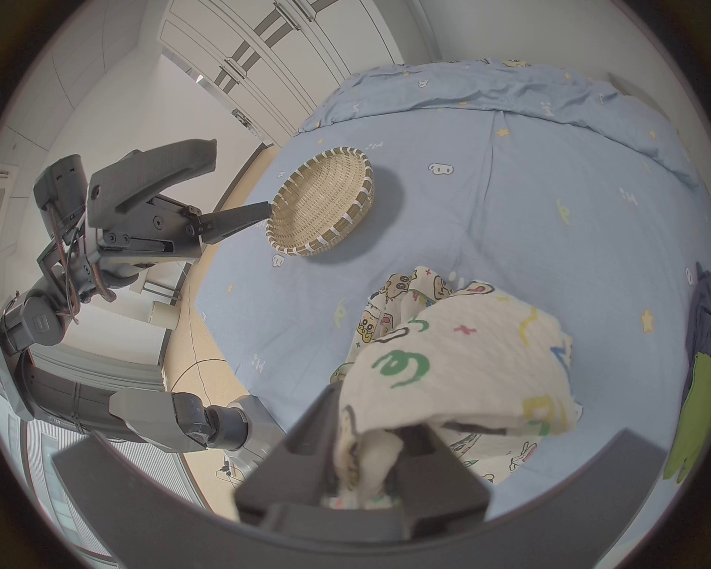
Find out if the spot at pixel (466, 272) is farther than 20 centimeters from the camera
yes
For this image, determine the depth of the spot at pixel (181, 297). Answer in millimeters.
About 2219 millimeters.
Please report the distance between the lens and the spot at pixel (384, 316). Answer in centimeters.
23.8 centimeters.
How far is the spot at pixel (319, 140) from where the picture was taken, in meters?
It's roughly 0.630 meters from the lens.
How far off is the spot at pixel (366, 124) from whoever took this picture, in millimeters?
Its depth is about 529 millimeters.
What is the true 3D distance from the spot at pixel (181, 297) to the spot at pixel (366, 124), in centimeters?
I get 317.0 centimeters.
